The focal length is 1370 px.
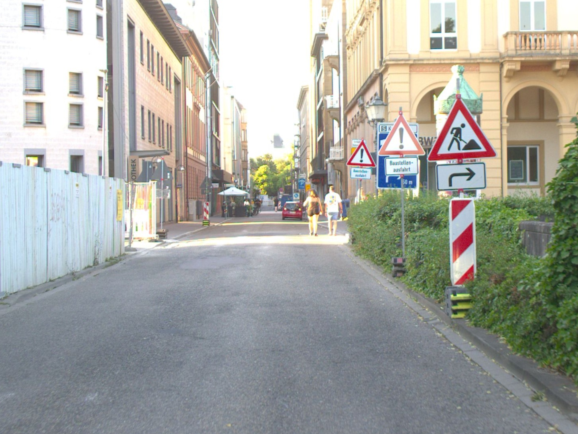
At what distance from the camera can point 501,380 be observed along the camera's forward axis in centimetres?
1163

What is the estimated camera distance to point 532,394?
10.7m

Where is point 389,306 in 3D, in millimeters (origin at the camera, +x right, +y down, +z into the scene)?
(1394, 1237, 19094)

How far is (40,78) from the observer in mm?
51764

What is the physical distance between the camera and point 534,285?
12478 millimetres

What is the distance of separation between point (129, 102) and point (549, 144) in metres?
19.5

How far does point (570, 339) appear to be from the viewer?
36.0 feet

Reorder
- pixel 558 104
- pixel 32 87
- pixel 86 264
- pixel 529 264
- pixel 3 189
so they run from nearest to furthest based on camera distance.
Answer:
pixel 529 264 → pixel 3 189 → pixel 86 264 → pixel 32 87 → pixel 558 104

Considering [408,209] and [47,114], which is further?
[47,114]

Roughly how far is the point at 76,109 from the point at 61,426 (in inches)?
1743

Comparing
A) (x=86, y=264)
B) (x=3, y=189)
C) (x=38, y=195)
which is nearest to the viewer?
(x=3, y=189)

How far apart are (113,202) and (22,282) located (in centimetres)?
1024

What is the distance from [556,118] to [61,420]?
185 ft

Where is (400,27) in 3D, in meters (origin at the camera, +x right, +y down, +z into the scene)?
(4.90, -8.29, 60.69)

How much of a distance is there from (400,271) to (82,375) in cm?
1398

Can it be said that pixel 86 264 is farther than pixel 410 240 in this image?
Yes

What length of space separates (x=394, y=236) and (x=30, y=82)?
2675 centimetres

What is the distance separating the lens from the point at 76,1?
173 ft

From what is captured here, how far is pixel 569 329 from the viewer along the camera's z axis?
1122 cm

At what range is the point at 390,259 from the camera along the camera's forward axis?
28.5 metres

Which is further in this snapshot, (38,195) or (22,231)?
(38,195)

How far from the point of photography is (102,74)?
177 ft

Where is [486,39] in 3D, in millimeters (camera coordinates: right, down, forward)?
(8535, -7592, 59380)
